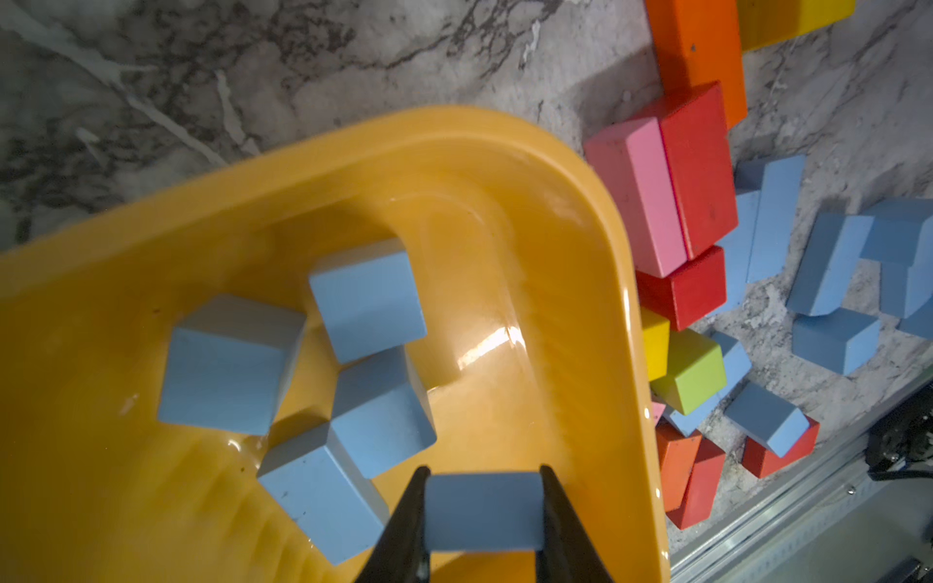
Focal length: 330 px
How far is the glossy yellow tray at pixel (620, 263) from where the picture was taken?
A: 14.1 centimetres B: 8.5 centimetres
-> B
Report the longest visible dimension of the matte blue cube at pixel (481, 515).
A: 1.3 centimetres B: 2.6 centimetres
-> B
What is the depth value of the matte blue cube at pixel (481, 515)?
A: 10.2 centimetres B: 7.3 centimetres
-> B
